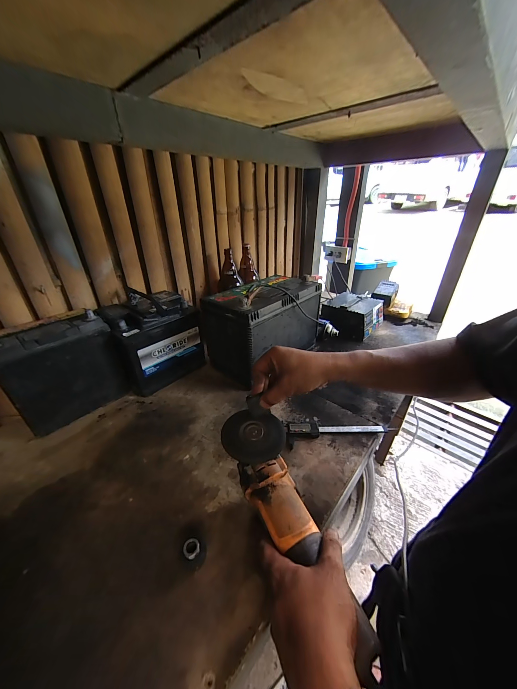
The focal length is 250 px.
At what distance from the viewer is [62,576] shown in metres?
0.311

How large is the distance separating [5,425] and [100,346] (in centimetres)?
28.4

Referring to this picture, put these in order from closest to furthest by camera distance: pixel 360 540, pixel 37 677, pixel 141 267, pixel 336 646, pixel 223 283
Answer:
pixel 336 646 → pixel 37 677 → pixel 141 267 → pixel 223 283 → pixel 360 540

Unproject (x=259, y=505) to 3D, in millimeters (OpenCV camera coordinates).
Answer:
(2, 214, 331)

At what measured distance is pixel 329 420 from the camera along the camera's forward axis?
0.527 meters

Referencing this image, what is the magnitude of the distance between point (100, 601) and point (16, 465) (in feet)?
1.039

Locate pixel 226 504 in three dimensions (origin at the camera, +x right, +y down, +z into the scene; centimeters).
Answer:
(-5.0, 24.5, 38.3)

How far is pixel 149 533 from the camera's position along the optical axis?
35.3 cm

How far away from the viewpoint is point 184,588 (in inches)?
11.72

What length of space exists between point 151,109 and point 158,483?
73.0cm

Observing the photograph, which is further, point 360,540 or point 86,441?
point 360,540

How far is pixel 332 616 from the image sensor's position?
212 millimetres

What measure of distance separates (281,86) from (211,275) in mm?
504

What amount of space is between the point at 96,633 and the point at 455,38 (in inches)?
25.96

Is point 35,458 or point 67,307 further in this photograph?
point 67,307

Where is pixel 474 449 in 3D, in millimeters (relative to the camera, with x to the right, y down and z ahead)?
(1166, 566, 1344)

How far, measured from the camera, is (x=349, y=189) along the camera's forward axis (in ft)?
3.595

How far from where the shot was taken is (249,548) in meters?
0.329

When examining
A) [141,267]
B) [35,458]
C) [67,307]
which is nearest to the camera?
[35,458]

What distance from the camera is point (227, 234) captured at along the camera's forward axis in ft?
2.796

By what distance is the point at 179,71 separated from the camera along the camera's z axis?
40.0 cm

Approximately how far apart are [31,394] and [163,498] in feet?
1.065

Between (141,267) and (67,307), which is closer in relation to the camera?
(67,307)
